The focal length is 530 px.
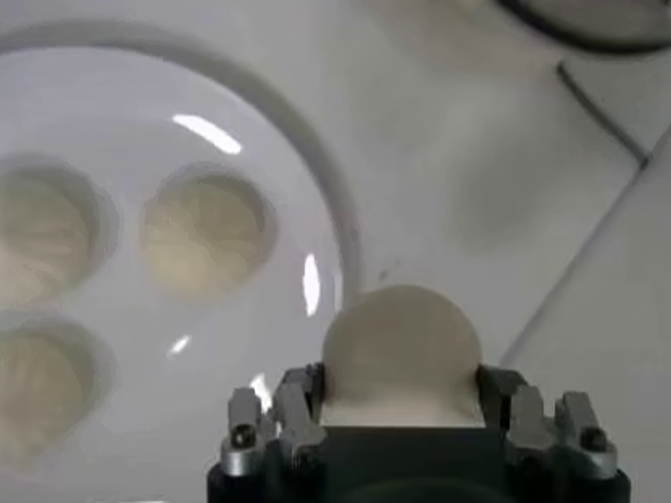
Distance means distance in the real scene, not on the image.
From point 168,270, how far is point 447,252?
9.58 inches

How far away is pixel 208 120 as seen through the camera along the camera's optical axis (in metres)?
0.395

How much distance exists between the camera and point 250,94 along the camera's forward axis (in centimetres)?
41.1

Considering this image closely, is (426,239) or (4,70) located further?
(426,239)

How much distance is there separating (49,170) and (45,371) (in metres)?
0.146

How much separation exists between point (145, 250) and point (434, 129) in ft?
0.846

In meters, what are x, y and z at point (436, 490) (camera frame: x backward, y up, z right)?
(-0.134, -0.062, 0.026)

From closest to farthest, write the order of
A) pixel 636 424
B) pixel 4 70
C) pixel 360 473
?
pixel 360 473, pixel 4 70, pixel 636 424

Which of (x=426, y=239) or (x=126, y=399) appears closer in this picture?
(x=126, y=399)

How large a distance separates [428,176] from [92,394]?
324 mm

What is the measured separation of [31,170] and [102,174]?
0.043 metres

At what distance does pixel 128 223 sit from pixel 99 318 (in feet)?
0.245

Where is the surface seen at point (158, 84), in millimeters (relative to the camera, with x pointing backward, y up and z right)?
(-385, 119, -125)

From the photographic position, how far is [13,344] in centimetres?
39.1

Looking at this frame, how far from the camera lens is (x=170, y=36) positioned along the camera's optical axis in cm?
38.8

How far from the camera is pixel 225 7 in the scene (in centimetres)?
39.5

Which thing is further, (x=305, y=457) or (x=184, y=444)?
(x=184, y=444)

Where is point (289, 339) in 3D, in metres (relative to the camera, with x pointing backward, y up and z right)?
(-0.440, -0.072, -0.037)

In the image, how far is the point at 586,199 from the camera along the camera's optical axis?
521mm

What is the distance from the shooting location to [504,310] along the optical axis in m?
0.517

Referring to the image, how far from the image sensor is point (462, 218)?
0.485 m

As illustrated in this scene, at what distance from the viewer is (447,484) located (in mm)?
137

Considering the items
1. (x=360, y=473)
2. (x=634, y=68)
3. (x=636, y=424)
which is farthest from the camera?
(x=636, y=424)
